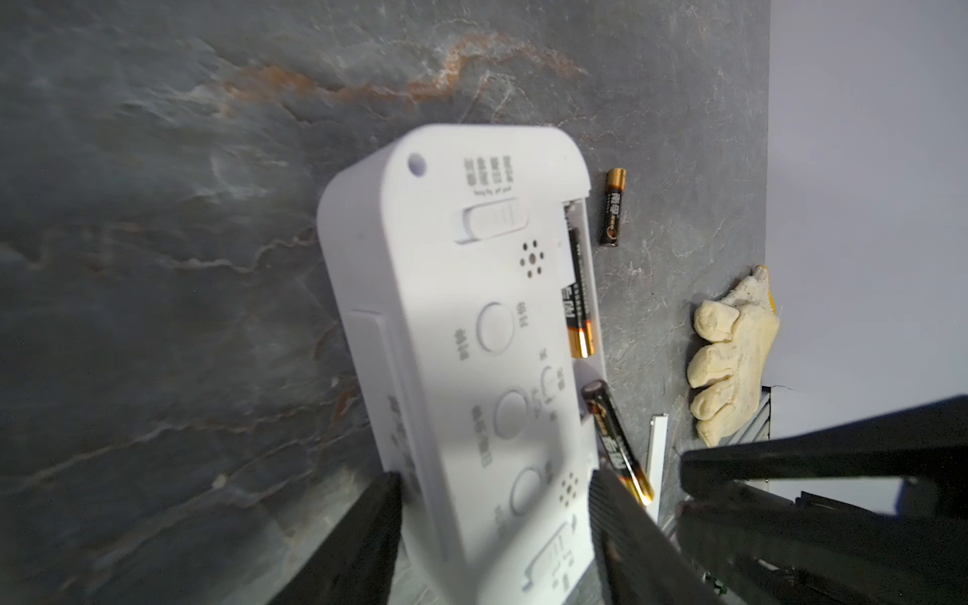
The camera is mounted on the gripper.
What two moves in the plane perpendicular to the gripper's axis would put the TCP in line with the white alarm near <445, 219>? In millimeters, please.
left by 9 mm, up by 69 mm

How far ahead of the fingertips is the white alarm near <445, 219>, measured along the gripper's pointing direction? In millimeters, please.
10 mm

